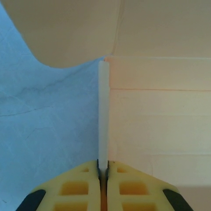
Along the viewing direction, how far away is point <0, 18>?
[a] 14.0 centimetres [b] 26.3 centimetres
[a] 14.0 centimetres
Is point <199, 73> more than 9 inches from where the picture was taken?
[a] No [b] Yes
[a] No
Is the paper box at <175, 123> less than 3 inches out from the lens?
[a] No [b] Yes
[a] No
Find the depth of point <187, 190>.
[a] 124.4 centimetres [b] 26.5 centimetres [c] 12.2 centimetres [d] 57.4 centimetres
[c] 12.2 centimetres
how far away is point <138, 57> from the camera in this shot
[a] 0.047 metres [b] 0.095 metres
[b] 0.095 metres
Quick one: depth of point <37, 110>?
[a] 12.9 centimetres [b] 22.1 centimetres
[a] 12.9 centimetres
